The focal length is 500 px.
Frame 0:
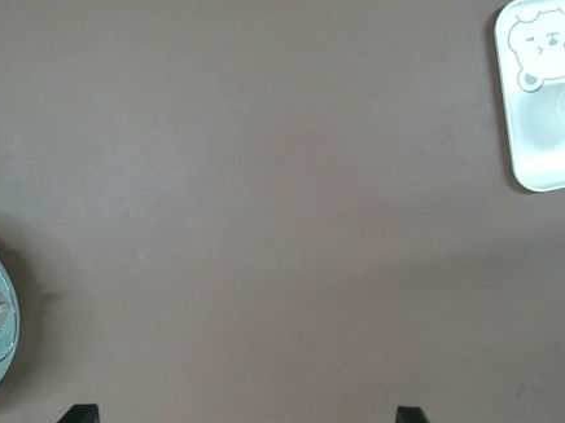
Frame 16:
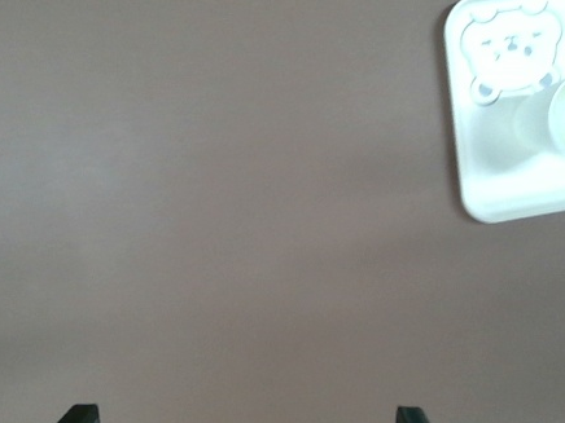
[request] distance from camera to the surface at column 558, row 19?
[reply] I'd say 504 mm.
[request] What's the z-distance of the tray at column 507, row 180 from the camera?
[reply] Roughly 516 mm.
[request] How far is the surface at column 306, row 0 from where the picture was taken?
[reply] Around 494 mm.
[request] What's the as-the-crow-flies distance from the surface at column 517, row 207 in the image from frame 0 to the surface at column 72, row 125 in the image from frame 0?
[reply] 536 mm or so.
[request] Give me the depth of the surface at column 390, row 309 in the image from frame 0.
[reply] Looks like 606 mm.
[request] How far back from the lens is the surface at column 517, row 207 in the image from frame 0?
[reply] The surface at column 517, row 207 in the image from frame 0 sits about 603 mm away.
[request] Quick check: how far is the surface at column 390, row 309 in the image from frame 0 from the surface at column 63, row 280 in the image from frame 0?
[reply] Around 399 mm.
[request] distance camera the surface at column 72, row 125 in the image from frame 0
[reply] Looks like 592 mm.
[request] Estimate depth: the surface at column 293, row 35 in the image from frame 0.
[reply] 591 mm, roughly.
